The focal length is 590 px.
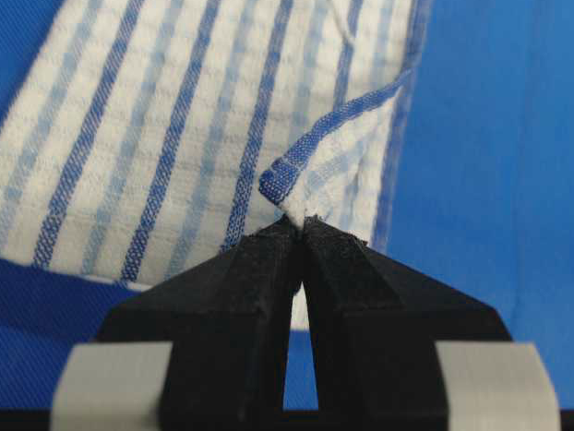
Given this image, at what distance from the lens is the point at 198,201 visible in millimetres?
204

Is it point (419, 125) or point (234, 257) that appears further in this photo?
point (419, 125)

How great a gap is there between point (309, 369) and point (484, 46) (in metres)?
0.16

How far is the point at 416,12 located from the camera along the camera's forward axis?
0.25m

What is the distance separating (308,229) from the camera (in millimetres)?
145

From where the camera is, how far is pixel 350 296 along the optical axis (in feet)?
0.32

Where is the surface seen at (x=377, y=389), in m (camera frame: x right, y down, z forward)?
(0.011, 0.022, 0.074)

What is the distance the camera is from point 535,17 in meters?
0.27

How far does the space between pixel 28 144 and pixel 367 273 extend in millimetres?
138

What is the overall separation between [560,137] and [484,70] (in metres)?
0.04

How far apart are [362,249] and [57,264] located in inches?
4.41

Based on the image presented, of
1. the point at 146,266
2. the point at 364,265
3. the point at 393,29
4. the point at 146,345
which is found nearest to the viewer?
the point at 146,345

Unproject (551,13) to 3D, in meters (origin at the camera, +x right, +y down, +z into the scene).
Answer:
(0.122, -0.093, 0.271)

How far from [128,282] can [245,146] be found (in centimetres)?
6.3

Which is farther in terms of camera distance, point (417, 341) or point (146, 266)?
point (146, 266)

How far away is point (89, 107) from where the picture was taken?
0.20 m

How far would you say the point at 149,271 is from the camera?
0.20 meters

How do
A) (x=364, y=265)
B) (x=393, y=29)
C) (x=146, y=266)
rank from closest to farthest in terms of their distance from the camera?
(x=364, y=265), (x=146, y=266), (x=393, y=29)

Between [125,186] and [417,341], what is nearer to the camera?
[417,341]

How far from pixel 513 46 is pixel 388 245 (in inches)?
4.46

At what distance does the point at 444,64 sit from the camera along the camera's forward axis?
0.805 feet

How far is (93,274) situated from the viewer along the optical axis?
192 mm

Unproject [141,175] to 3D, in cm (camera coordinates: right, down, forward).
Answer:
(-5.0, -1.4, 20.2)
